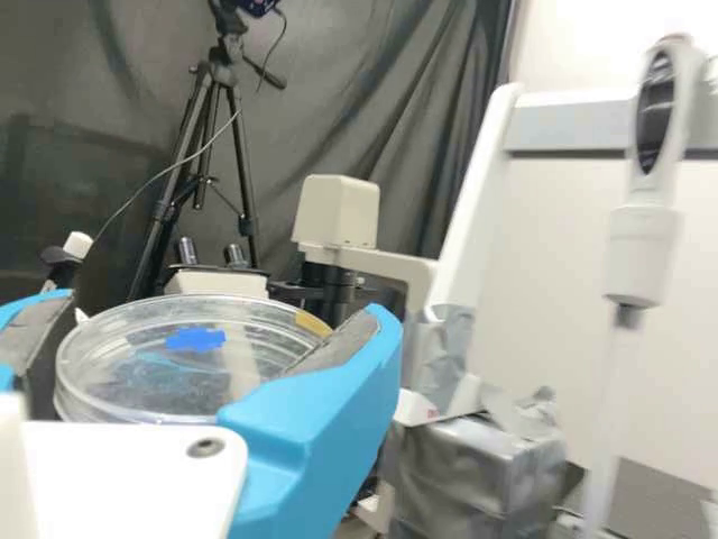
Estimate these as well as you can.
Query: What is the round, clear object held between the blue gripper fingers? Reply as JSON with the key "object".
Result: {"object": "petri dish"}
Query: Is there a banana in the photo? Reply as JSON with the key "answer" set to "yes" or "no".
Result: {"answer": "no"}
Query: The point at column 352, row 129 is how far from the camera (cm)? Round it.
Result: around 118 cm
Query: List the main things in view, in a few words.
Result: Petri dish, blue gripper, microscope, tripod, pipette, dark curtain
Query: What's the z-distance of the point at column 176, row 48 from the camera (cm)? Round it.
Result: around 88 cm
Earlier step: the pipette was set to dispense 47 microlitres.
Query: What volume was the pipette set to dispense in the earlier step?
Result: The pipette was set to dispense 47 microlitres.
